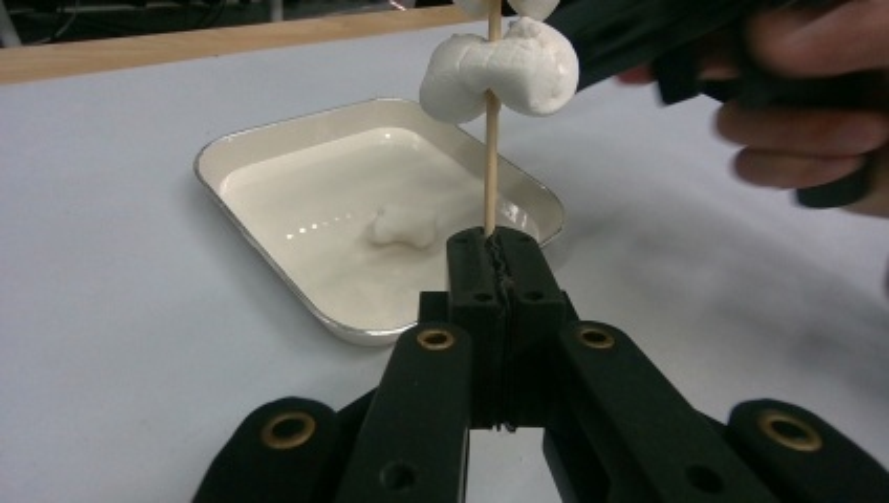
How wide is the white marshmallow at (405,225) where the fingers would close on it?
1.8 centimetres
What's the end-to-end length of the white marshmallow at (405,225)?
3.2 centimetres
